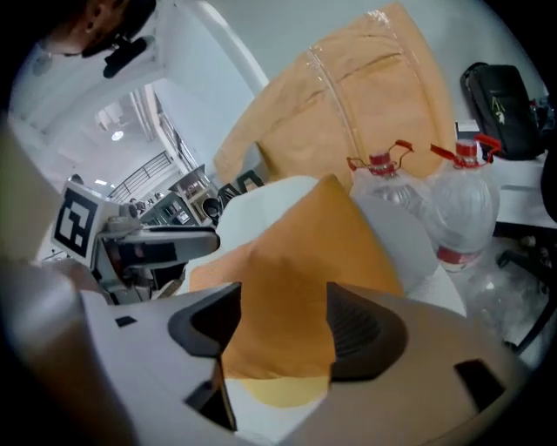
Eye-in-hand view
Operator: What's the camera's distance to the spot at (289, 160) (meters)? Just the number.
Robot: 0.789
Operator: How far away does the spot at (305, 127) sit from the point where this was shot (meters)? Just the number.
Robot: 0.572
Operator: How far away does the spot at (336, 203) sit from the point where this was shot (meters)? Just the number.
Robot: 0.221
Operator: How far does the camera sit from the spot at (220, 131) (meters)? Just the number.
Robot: 1.124
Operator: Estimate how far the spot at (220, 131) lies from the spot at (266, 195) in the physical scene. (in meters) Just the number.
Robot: 1.232
